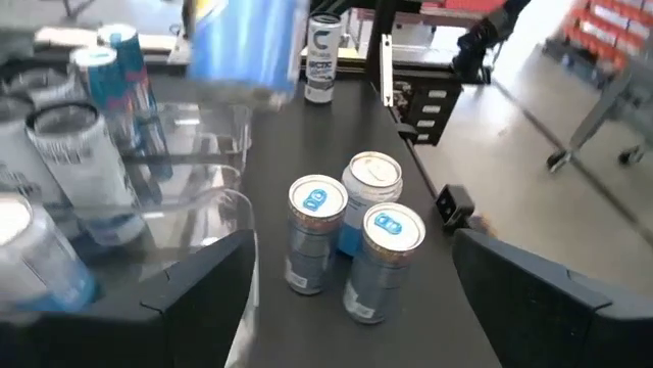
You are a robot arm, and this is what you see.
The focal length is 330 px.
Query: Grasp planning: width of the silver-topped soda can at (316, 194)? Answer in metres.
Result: 0.045 metres.
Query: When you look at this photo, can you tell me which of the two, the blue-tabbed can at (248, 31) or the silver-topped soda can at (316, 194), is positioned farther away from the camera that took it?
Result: The silver-topped soda can.
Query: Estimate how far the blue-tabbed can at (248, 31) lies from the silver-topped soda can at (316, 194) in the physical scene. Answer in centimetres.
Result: 19.2 centimetres.
